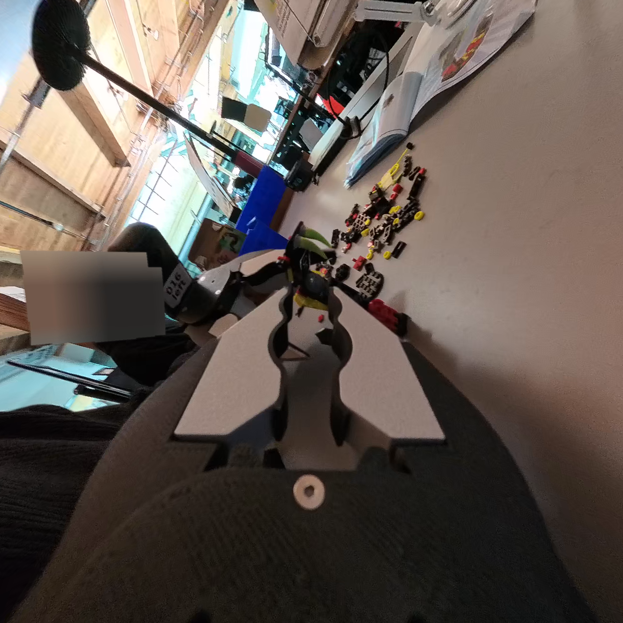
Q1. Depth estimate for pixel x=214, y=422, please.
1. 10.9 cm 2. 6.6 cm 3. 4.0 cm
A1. 2

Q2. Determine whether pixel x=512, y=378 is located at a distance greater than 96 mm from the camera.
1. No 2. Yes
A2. 2

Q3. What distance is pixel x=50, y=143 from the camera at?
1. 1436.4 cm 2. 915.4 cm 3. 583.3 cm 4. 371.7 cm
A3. 4

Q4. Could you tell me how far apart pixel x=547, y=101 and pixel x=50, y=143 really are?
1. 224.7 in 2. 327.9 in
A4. 1

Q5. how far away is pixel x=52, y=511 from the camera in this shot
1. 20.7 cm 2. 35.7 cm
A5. 1

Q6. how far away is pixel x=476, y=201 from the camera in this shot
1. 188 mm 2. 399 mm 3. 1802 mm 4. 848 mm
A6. 1

